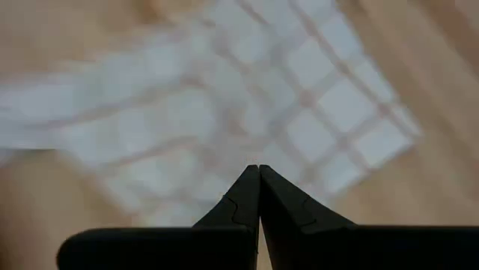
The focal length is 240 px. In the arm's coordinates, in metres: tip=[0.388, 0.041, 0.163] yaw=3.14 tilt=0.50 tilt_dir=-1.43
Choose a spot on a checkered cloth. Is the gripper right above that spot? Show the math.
Checkered cloth: at (247, 87)
Going straight down, the gripper lands at: (260, 172)
Gap right in the image ≈ -0.014 m
Gap up in the image ≈ 0.098 m
Image right, in the arm's axes = (cos(yaw), sin(yaw)) = (cos(3.14), sin(3.14)) = (-1.000, 0.002)
Image up, in the arm's axes = (-sin(yaw), cos(yaw)) = (-0.002, -1.000)
Move = gap right × image right + gap up × image up = -0.014 × (-1.000, 0.002) + 0.098 × (-0.002, -1.000) = (0.014, -0.098) m
Target = tip + move = (0.388, 0.041) + (0.014, -0.098) = (0.402, -0.057) m
Distance to move = √(0.014² + (-0.098)²) = 0.099 m
Lined up (within 0.02 m)? 0.099 ≥ 0.02, so no
